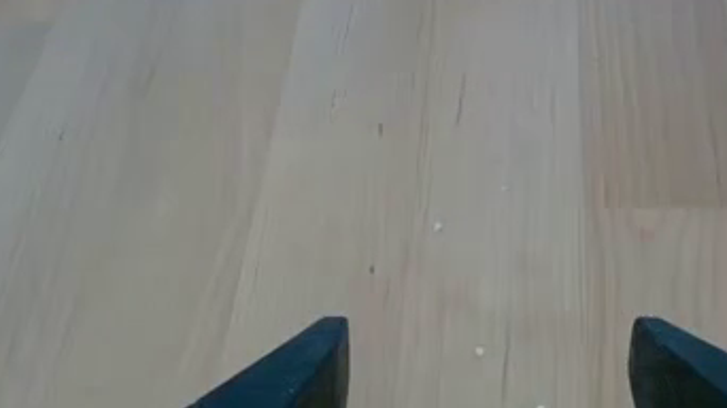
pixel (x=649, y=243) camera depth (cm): 18.0
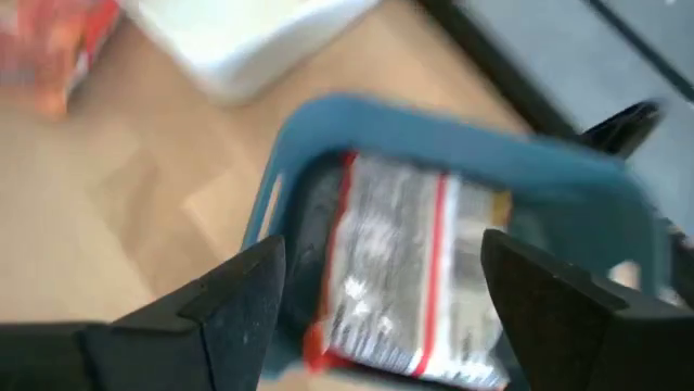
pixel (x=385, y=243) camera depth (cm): 20.4
